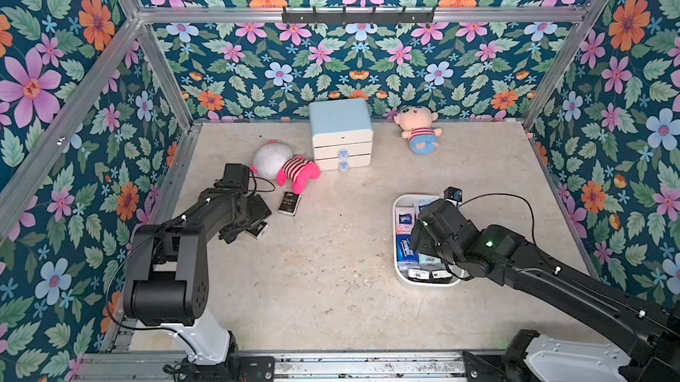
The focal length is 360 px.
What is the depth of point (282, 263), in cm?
91.4
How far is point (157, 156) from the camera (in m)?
1.103
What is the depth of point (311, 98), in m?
1.196
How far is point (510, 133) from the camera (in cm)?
120.1
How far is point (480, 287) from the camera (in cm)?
88.0
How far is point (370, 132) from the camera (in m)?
0.994
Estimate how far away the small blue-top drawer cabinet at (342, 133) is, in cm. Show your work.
Real span ≈ 21.1 cm
Opposite edges: (338, 98), (345, 168)
Apparent span = √((345 - 338)² + (168 - 98)²) = 70 px
Distance from the camera = focal length · real span / apparent span = 360 · 21.1 / 70 = 108.5 cm
